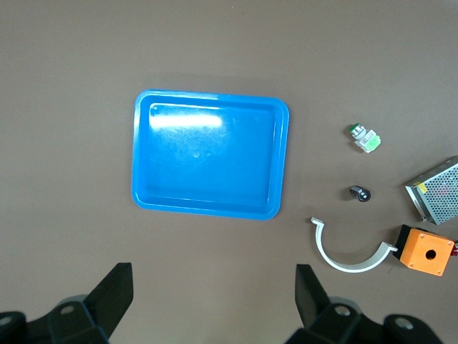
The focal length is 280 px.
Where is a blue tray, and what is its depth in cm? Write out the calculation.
Position in the image: (209, 150)
Endpoints: (133, 146), (284, 160)
Apparent size = sqrt((284 - 133)^2 + (160 - 146)^2) = 152 px
Real size ≈ 33.0 cm
Depth = focal length * real size / apparent size = 280 * 33.0 / 152 = 60.8 cm
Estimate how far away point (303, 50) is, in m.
0.59
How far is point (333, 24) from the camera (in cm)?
58.0
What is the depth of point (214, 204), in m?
0.63
